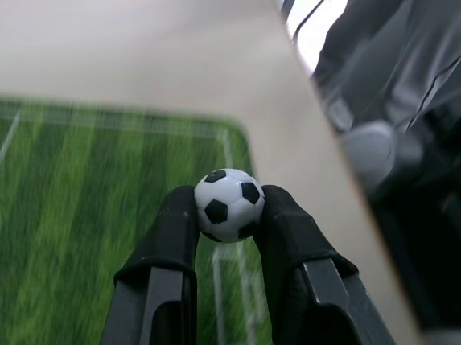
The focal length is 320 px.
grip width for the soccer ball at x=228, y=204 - 18 mm
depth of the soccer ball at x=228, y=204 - 84 mm
